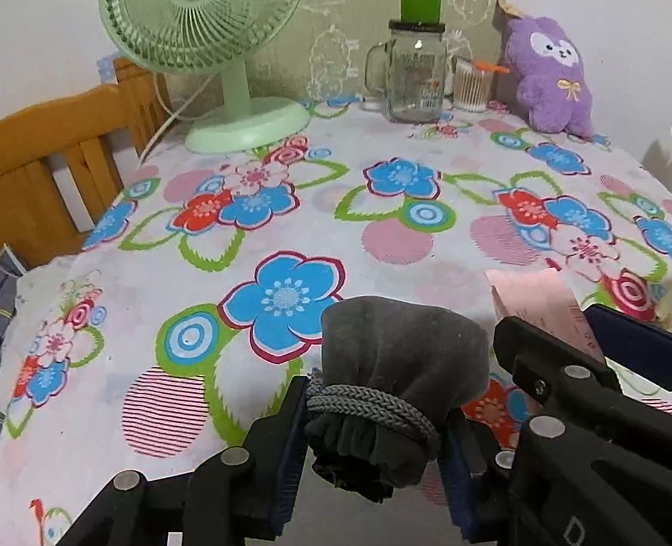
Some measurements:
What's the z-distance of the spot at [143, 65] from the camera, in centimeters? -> 31.7 centimeters
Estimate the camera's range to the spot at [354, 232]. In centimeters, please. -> 28.4 centimeters
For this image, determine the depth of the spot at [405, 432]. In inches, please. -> 3.2 inches
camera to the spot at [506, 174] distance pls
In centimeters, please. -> 34.8 centimeters
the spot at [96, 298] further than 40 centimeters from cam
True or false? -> false
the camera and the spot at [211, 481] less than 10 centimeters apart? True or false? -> true
